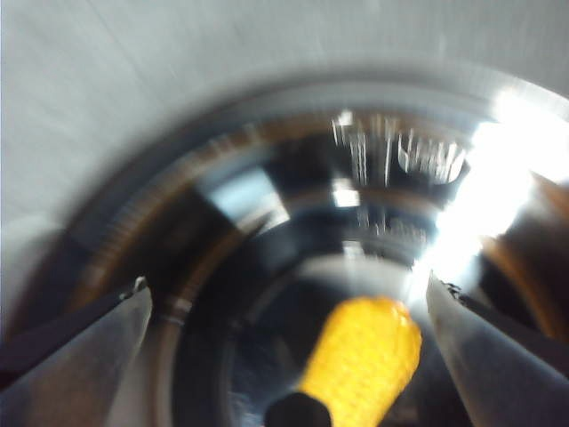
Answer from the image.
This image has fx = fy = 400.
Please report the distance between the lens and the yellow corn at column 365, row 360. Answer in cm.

About 16.2cm

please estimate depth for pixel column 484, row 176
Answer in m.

About 0.175m

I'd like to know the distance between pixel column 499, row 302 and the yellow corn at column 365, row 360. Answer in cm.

About 7.9cm

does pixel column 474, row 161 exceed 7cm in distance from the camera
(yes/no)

Yes

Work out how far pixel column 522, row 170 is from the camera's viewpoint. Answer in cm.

About 16.2cm

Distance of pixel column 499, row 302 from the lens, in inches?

About 7.6in

